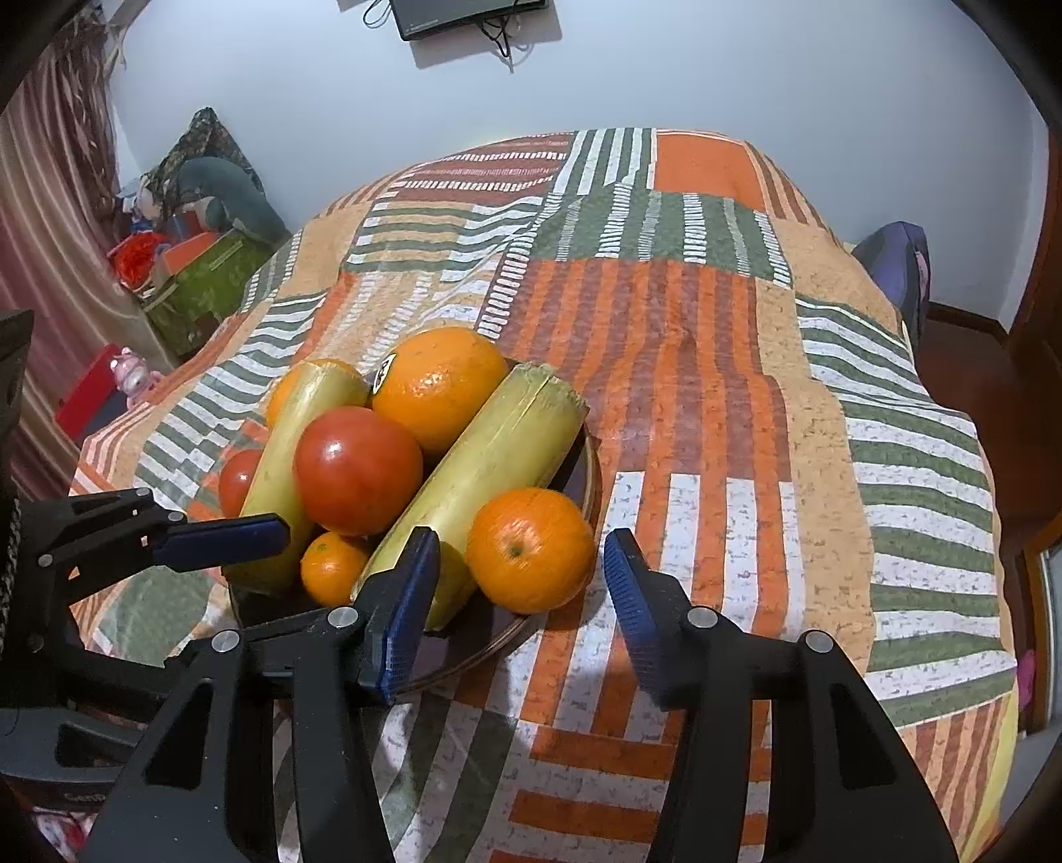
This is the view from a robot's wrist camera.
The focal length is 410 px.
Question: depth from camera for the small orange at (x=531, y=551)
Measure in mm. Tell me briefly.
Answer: The depth of the small orange at (x=531, y=551) is 106 millimeters.

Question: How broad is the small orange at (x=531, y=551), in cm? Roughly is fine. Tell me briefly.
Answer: Width-wise, the small orange at (x=531, y=551) comes in at 4 centimeters.

